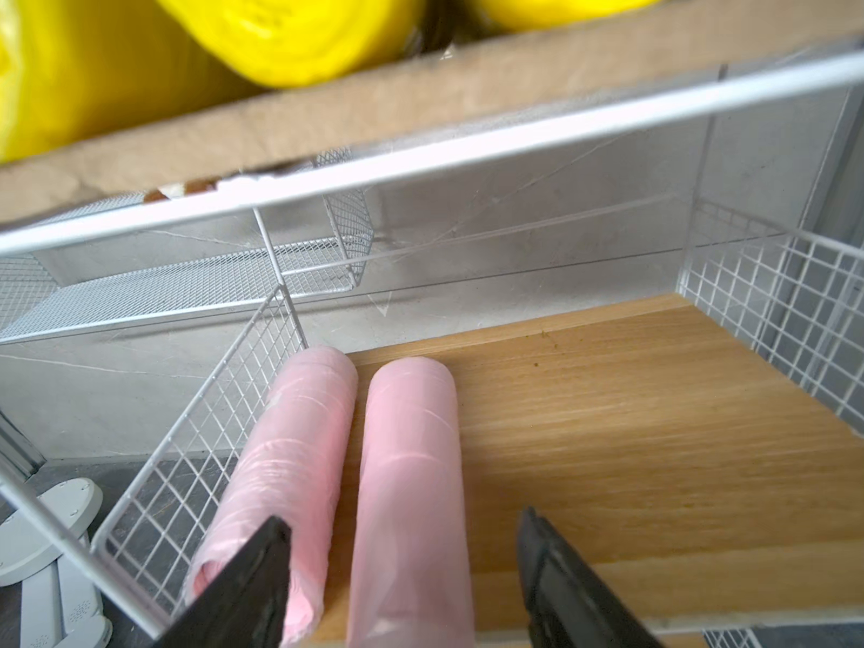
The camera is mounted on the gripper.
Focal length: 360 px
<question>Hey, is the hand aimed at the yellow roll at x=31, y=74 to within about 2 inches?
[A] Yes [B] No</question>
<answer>B</answer>
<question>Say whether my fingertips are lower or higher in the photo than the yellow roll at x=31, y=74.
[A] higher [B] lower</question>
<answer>B</answer>
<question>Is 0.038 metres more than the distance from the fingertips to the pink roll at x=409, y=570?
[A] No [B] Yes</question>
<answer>B</answer>
